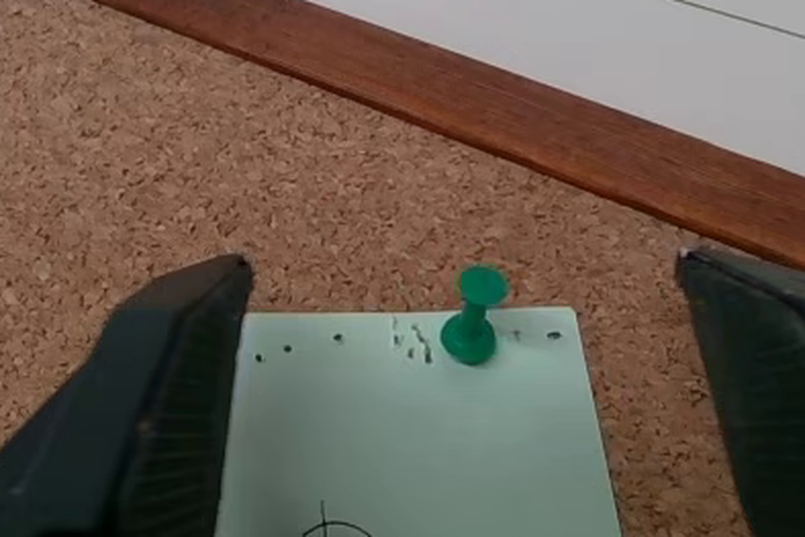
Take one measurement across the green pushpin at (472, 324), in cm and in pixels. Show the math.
Real span ≈ 1.4 cm
Edges: (460, 363), (492, 266)
Span in pixels = √((492 − 460)² + (363 − 266)²) = 102 px
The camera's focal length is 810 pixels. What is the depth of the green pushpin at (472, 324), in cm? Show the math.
Depth = focal length × real span ÷ span in pixels = 810 × 1.4 ÷ 102 = 11.1 cm
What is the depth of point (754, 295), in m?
0.085
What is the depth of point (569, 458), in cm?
10.6
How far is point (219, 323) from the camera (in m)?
0.091
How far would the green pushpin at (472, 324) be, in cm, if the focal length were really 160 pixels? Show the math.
Depth = focal length × real span ÷ span in pixels = 160 × 1.4 ÷ 102 = 2.2 cm
